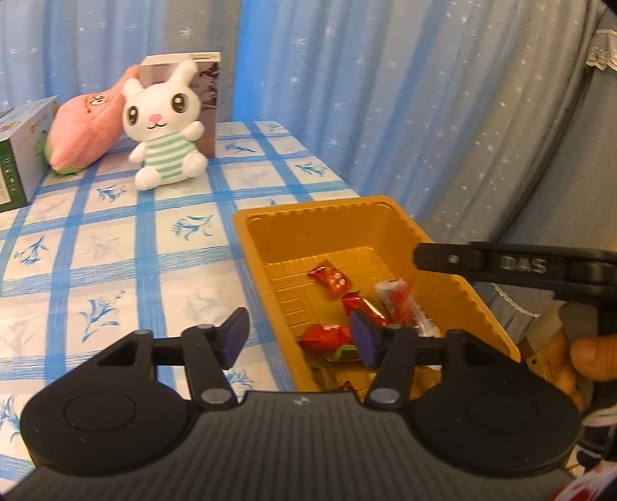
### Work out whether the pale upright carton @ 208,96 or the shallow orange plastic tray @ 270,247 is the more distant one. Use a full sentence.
Of the pair the pale upright carton @ 208,96 and the shallow orange plastic tray @ 270,247, the one farther out is the pale upright carton.

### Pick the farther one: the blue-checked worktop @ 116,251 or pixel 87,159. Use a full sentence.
In terms of distance to the camera, between the blue-checked worktop @ 116,251 and pixel 87,159 the larger belongs to pixel 87,159.

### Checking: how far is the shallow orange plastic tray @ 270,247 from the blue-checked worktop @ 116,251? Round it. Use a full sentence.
Measured in 3D, the distance from the shallow orange plastic tray @ 270,247 to the blue-checked worktop @ 116,251 is 8 inches.

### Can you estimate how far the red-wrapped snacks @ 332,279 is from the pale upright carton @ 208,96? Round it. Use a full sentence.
Measured point to point, the pale upright carton @ 208,96 and the red-wrapped snacks @ 332,279 are 14 inches apart.

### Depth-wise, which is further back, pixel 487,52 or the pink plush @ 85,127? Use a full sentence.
Between pixel 487,52 and the pink plush @ 85,127, the more distant from the lens is pixel 487,52.

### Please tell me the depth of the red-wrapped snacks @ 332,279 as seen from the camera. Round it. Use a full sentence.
The distance between the lens and the red-wrapped snacks @ 332,279 is 12 inches.

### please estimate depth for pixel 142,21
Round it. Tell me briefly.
Looking through the camera, pixel 142,21 is about 18 inches away.

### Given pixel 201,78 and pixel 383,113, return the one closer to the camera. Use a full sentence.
Comparing how far pixel 201,78 and pixel 383,113 are from the camera, the nearer is pixel 201,78.

